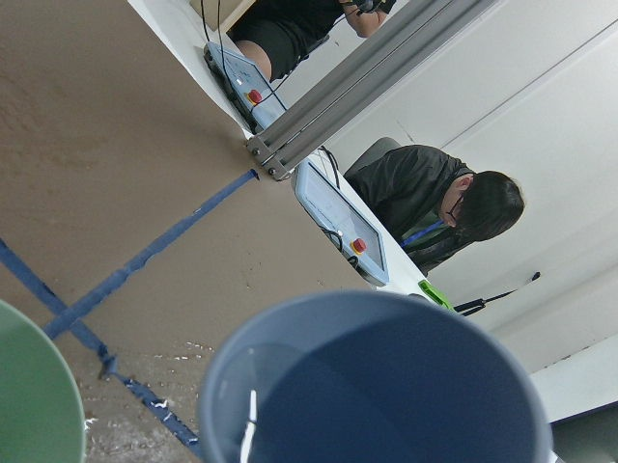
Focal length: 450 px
**How far off is the operator located at (454, 206) from whoever took this picture?**
around 1.43 m

**ok so point (582, 225) and point (201, 431), which one is further away from the camera in this shot**
point (582, 225)

**Distance of point (400, 279) from camera < 0.9 m? (yes/no)**
no

**At what distance from the camera does point (372, 194) appear?**
around 1.51 m

**depth of point (391, 263)**
around 1.18 m

**What's the z-distance of point (582, 231) from the camera?**
around 2.43 m

**Distance from point (201, 431) to the operator located at (454, 206)?**
around 1.39 m

